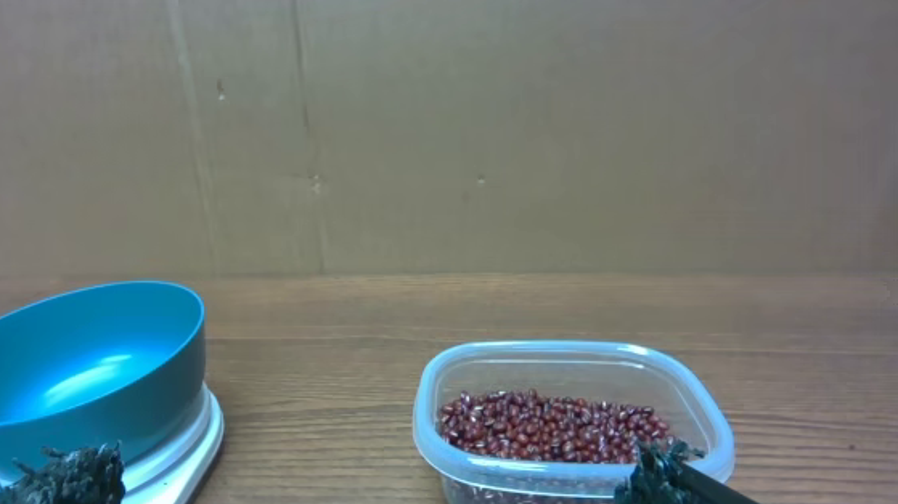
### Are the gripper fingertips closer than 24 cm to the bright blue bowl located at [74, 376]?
no

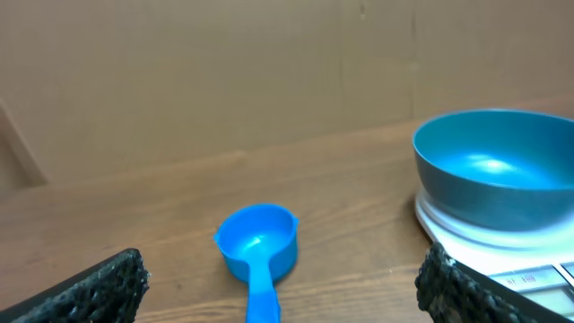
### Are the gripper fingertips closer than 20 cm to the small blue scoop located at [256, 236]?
no

